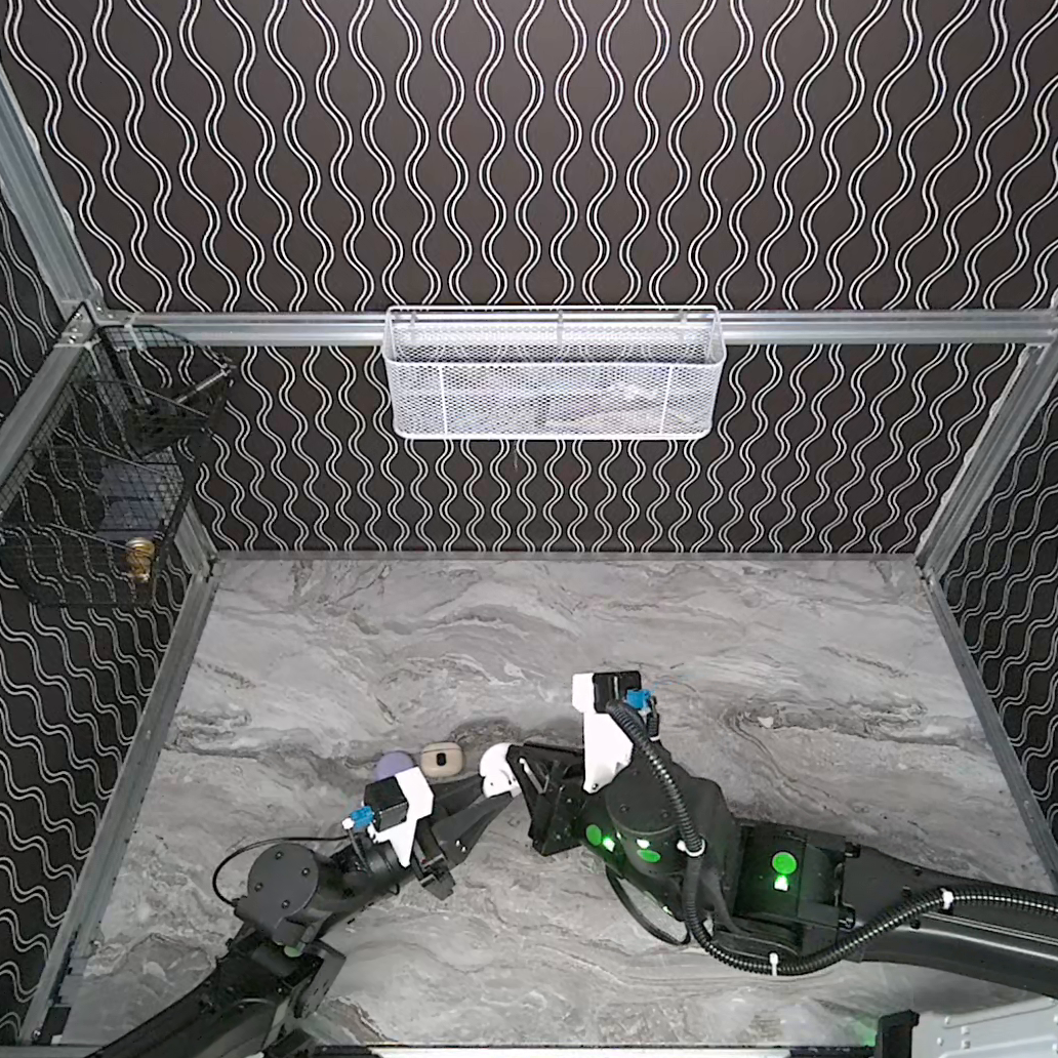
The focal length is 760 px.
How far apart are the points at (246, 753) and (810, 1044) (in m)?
0.748
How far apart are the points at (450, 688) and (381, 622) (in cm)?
16.3
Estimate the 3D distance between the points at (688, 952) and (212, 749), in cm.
64.6
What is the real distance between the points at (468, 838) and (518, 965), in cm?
24.0
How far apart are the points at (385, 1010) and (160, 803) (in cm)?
39.6
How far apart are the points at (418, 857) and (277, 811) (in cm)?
38.3
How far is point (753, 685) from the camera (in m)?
1.081
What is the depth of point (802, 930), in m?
0.488
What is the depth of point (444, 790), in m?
0.676
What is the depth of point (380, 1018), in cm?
81.0
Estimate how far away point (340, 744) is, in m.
1.019
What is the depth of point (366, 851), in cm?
66.1
